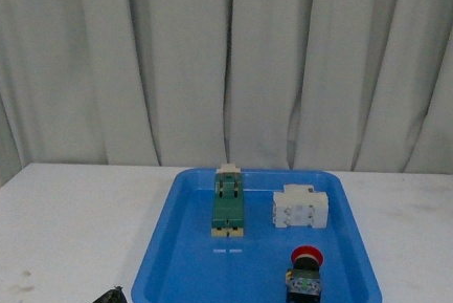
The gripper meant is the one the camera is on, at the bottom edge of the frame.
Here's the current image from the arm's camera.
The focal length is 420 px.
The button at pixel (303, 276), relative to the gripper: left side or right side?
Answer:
right
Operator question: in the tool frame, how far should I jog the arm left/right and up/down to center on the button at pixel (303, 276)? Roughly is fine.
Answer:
Move the gripper 0.05 m right and 0.23 m down.
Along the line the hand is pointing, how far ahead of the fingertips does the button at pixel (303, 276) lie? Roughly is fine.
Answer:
About 0.28 m along the axis.
